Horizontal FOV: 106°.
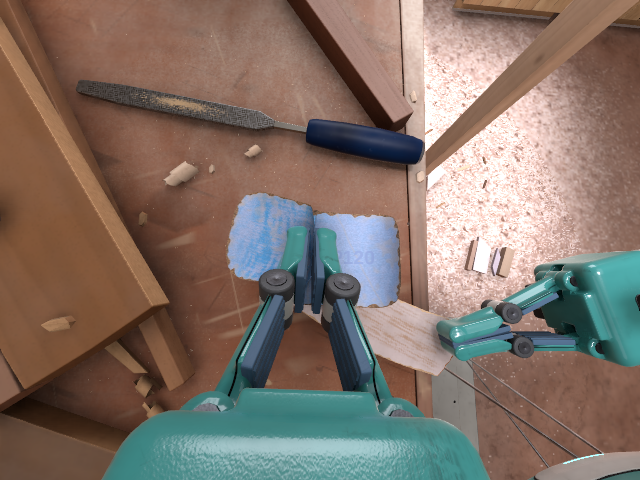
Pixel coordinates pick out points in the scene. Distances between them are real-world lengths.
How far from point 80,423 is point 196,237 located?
0.172 meters

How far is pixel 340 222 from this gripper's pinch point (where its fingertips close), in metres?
0.039

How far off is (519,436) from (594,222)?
1.118m

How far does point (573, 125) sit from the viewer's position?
1333 millimetres

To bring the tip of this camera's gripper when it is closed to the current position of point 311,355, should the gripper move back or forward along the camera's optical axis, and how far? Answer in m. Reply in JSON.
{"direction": "forward", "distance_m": 0.086}

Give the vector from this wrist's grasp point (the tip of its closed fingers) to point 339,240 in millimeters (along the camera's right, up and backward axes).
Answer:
(19, 10, -25)

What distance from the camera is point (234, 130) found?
25.1cm

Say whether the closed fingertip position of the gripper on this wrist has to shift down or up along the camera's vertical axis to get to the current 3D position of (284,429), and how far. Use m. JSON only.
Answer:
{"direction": "down", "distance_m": 0.026}

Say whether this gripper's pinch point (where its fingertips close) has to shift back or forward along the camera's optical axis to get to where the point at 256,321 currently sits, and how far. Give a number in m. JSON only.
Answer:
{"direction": "back", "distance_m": 0.053}

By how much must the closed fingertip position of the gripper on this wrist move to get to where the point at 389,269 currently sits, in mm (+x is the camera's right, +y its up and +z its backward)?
(49, -9, -16)

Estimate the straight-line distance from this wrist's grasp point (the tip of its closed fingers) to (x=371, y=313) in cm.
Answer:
9.3

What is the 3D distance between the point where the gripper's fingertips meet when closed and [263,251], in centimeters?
4.4

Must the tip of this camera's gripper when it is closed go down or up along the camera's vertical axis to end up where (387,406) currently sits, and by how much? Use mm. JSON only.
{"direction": "down", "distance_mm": 34}

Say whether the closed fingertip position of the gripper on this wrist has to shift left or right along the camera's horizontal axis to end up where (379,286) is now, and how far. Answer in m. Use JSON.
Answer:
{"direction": "right", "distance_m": 0.044}

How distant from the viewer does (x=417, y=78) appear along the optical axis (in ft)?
0.909

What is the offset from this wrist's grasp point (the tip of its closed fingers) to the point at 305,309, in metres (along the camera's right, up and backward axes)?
(-0.006, -0.046, -0.059)

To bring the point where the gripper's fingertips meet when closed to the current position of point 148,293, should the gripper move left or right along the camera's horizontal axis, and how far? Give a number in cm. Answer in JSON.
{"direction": "left", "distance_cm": 12.3}

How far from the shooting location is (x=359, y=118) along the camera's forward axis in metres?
0.264

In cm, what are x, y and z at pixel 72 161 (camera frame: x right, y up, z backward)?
(-19.9, 6.3, -19.4)

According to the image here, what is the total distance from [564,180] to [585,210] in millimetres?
186
